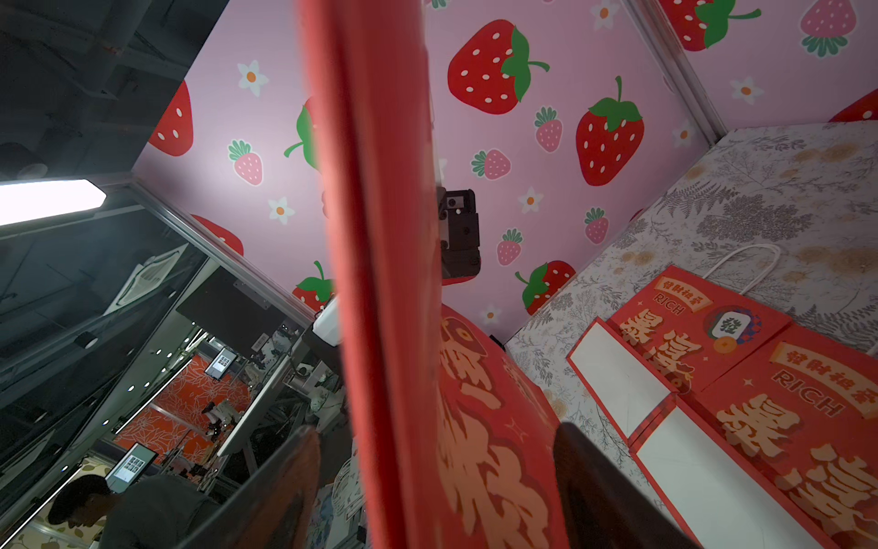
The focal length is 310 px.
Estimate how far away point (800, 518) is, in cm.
29.8
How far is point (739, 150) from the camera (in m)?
0.65
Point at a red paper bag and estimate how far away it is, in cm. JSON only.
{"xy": [693, 326], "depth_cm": 49.4}
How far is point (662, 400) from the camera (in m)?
0.45
